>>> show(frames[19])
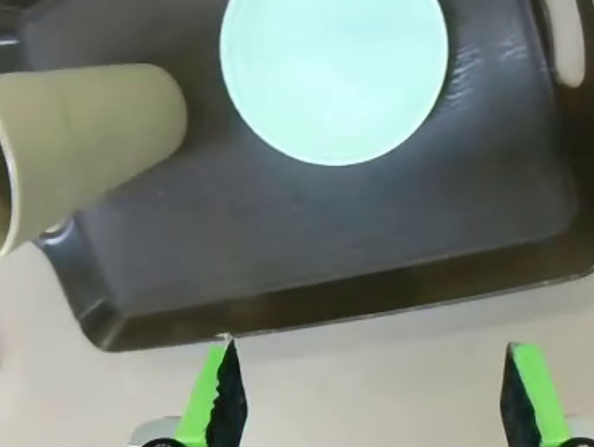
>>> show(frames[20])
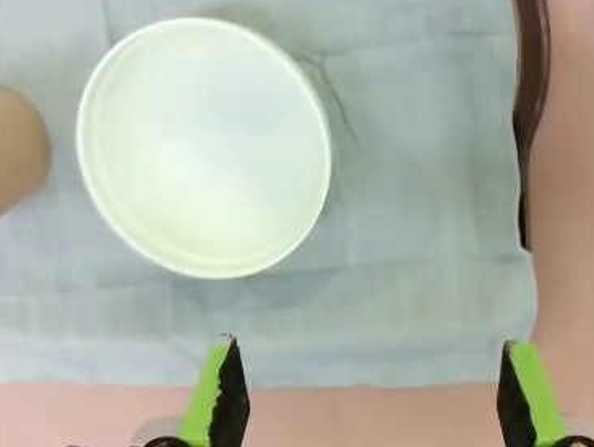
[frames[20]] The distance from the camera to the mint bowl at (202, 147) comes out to 284 mm.
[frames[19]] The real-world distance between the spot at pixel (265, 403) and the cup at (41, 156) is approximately 278 mm.
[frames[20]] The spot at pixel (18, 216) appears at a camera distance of 362 mm.
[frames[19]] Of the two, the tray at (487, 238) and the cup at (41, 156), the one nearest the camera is the cup.
